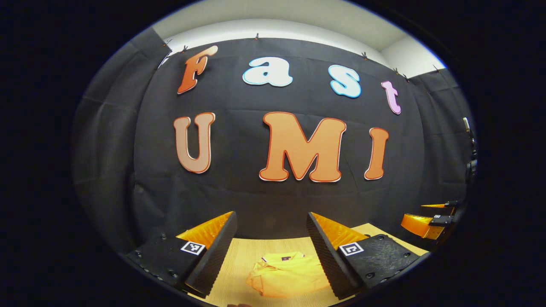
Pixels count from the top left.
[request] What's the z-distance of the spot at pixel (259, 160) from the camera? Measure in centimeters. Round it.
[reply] About 55 centimeters.
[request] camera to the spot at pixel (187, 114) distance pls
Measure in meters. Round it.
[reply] About 0.54 meters.
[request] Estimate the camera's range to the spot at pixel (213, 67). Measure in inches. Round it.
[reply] About 21 inches.
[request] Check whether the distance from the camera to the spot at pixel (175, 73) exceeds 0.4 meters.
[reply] Yes.
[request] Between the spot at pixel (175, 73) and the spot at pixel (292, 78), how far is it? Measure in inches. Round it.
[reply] About 28 inches.
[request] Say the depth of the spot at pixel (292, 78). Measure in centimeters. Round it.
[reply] About 52 centimeters.
